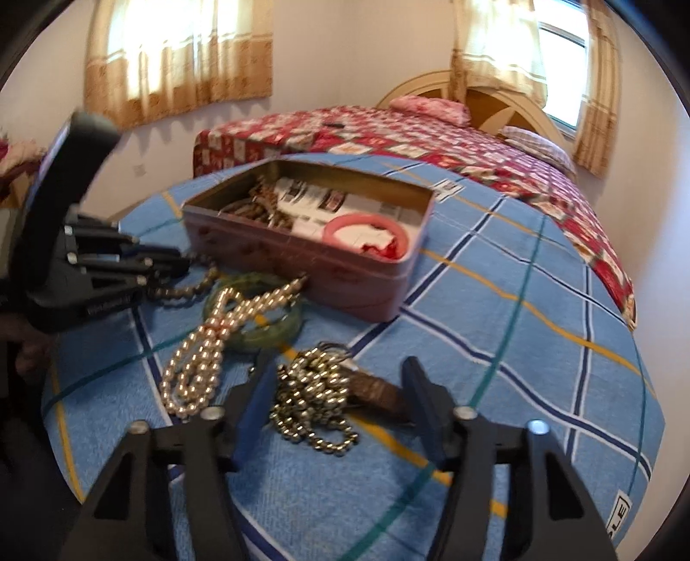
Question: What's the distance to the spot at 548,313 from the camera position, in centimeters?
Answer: Close to 17.1 cm.

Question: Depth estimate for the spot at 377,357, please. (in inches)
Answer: The depth is 5.9 in.

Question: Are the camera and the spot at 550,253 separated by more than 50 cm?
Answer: No

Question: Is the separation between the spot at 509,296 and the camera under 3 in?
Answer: No

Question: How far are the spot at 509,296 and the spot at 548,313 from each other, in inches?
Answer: I'd say 1.6 in.

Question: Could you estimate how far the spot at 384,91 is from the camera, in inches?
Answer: About 77.0 in from the camera.

